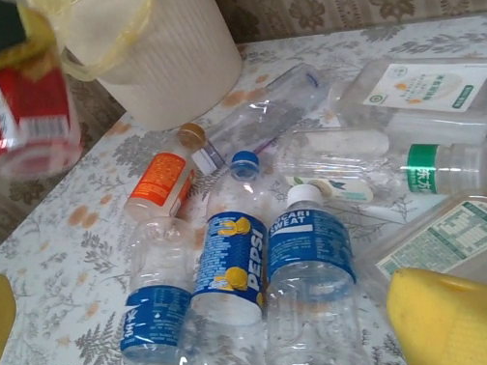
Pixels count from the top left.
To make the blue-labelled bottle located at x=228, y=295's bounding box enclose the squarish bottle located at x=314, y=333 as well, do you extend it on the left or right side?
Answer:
Right.
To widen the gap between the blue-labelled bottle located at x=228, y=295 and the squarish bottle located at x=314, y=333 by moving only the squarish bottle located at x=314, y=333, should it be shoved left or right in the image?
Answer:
Right.
